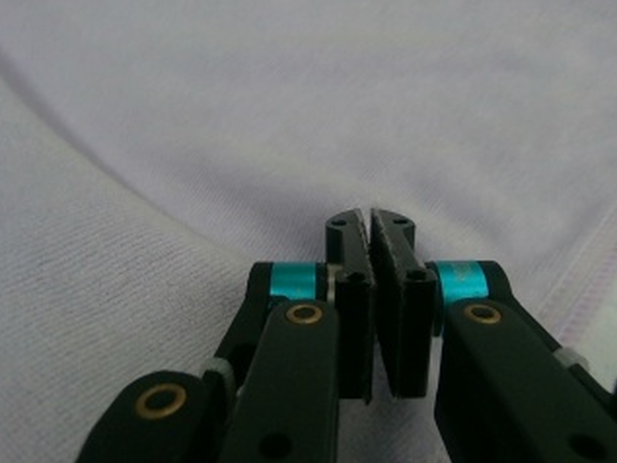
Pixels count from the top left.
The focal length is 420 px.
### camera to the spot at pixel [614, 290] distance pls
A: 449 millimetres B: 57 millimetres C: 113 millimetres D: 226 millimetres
C

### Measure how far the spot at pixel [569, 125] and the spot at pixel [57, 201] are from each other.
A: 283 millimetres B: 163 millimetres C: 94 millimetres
B

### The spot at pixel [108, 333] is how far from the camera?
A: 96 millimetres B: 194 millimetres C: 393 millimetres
A

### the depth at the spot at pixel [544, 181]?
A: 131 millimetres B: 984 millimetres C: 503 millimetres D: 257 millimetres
A

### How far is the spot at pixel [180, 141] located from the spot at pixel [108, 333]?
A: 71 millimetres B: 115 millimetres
A

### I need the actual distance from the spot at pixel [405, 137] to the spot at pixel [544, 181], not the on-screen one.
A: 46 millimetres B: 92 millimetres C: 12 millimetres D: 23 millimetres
A

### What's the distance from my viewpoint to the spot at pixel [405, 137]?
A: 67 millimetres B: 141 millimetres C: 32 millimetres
B

